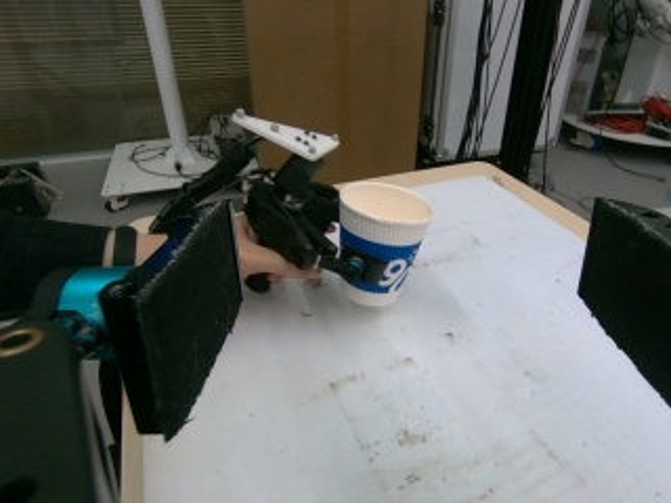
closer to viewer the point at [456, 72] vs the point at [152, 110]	The point at [456, 72].
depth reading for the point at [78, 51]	2.2 m.
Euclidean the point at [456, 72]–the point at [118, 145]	1.7 m.
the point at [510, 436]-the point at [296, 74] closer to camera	The point at [510, 436].
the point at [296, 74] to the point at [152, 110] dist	0.9 m.
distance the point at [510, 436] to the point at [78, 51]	2.5 m.
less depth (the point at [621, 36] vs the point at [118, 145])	The point at [118, 145].
